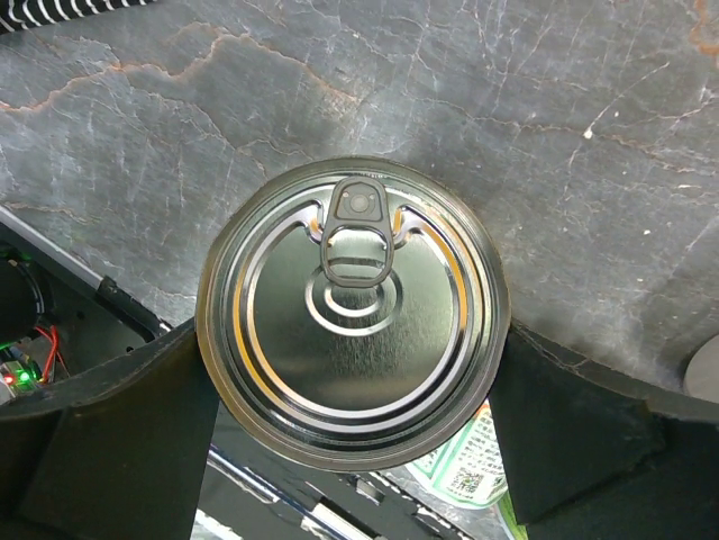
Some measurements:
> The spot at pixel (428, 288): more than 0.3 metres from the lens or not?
nope
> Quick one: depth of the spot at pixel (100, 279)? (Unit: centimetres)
28.5 centimetres
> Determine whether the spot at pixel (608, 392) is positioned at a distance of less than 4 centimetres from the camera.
nope
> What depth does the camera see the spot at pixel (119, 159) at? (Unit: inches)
10.3 inches
